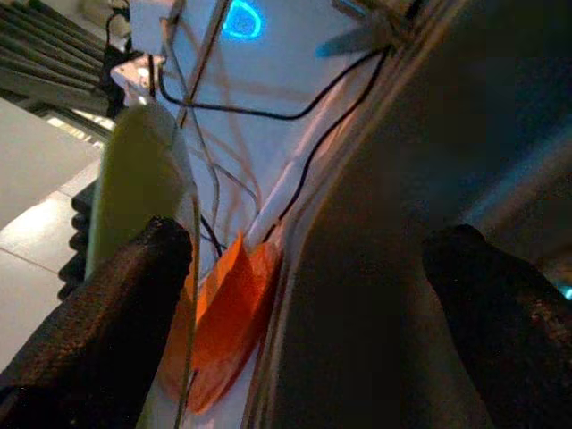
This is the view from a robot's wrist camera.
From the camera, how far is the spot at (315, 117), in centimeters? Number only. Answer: 46.0
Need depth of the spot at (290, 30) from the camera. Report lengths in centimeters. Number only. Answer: 40.9
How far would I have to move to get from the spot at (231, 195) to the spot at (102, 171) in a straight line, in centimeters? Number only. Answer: 44.9
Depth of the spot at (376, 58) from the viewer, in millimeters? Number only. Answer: 396
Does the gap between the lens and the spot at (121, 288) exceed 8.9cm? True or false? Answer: False
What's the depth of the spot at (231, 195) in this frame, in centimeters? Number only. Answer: 56.5
